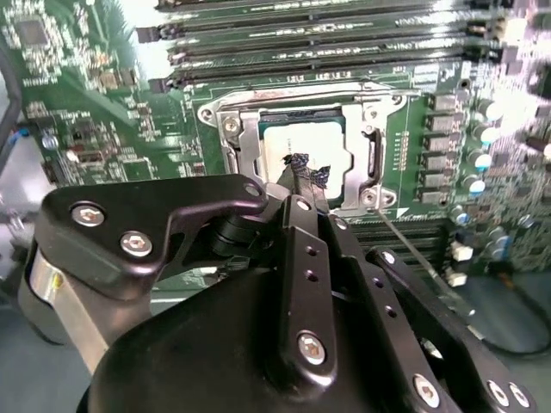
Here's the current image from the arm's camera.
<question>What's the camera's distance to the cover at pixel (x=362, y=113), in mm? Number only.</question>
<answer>165</answer>
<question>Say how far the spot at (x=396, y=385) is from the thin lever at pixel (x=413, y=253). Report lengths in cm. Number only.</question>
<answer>15.6</answer>
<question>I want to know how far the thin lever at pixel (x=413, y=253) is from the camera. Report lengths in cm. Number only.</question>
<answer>20.7</answer>
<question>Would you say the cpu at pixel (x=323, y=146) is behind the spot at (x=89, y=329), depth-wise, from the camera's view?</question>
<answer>yes</answer>
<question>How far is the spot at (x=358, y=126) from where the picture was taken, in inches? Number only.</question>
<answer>6.5</answer>
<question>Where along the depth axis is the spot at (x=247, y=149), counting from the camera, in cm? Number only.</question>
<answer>17.4</answer>
